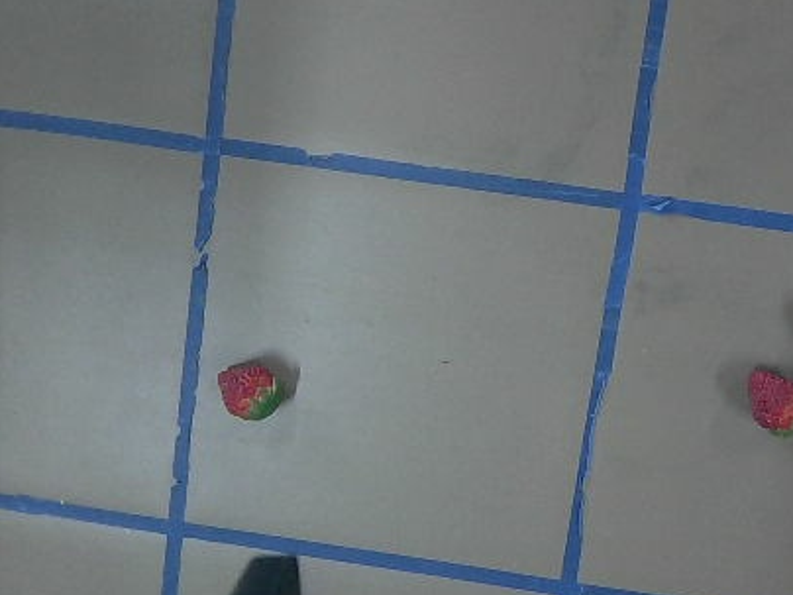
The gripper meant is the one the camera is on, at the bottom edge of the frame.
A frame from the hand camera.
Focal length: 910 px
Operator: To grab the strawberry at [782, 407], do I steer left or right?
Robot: right
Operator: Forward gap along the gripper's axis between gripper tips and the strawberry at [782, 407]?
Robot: 336 mm
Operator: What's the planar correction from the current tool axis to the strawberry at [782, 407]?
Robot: 138 mm right; 67 mm down
